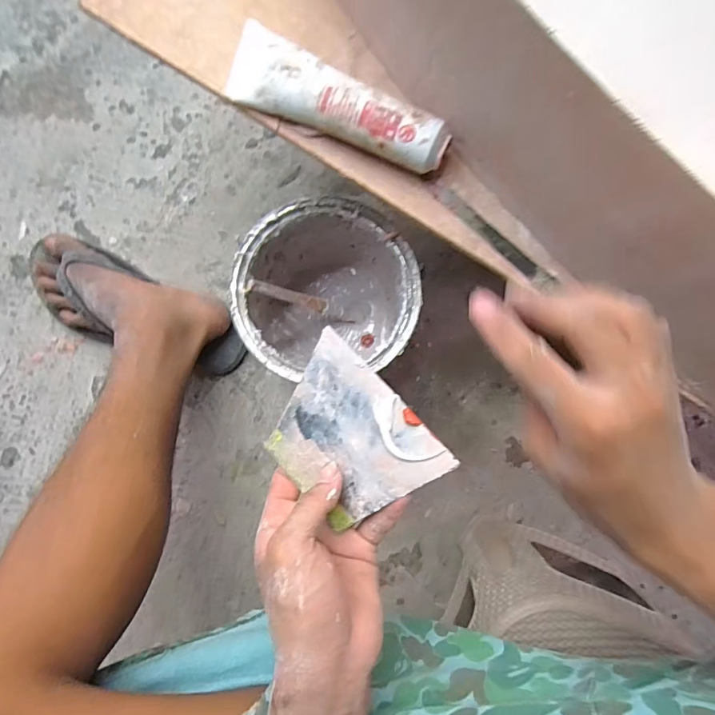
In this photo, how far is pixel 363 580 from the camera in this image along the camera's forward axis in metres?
0.284

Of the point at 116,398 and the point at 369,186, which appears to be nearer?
the point at 369,186

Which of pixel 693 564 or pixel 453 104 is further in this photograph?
pixel 453 104

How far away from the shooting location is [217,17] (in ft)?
1.116

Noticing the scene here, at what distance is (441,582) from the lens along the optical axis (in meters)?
0.574

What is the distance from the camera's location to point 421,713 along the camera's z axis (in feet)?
0.937

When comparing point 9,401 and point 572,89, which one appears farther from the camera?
point 9,401

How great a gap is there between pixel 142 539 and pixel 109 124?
546mm

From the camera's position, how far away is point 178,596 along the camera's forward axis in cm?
58.2

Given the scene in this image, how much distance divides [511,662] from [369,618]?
0.145m

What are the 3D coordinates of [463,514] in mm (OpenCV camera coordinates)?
(138, 204, 582)

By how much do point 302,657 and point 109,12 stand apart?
1.529ft

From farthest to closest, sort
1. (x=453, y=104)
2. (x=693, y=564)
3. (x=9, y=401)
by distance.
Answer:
(x=9, y=401) → (x=453, y=104) → (x=693, y=564)

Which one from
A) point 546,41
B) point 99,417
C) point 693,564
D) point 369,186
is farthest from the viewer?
point 99,417

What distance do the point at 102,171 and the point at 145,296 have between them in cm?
23.6

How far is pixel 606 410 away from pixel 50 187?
70.6 cm

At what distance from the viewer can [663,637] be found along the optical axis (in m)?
0.400

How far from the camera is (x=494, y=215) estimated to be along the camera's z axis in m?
0.331

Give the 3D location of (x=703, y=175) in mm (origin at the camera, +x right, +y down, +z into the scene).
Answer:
(151, -79, 195)

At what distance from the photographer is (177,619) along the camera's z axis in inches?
22.81

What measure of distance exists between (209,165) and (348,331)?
0.300 metres

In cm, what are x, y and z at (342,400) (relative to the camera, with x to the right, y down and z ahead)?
(-1.0, 2.8, 29.4)

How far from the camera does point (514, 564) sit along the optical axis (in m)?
0.460
